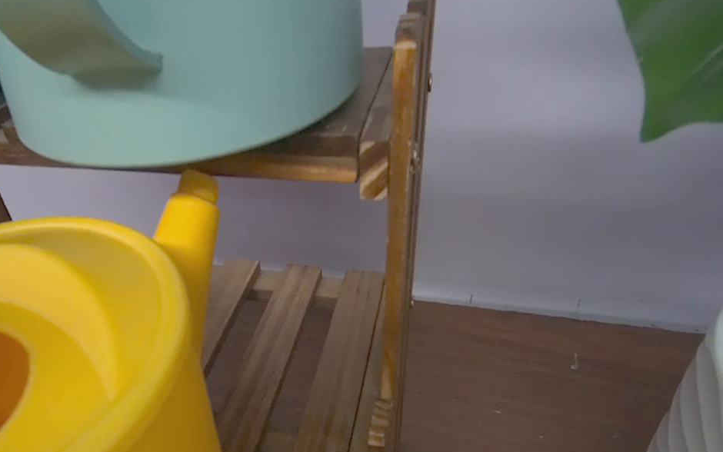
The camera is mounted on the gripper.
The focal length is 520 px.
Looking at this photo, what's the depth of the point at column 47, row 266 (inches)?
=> about 4.6 inches
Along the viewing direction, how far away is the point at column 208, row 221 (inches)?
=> about 6.2 inches
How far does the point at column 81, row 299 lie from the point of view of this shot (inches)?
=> about 4.3 inches
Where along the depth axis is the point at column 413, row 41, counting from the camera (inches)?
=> about 6.5 inches
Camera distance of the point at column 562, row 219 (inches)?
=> about 19.5 inches
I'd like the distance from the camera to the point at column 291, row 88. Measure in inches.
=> about 5.9 inches
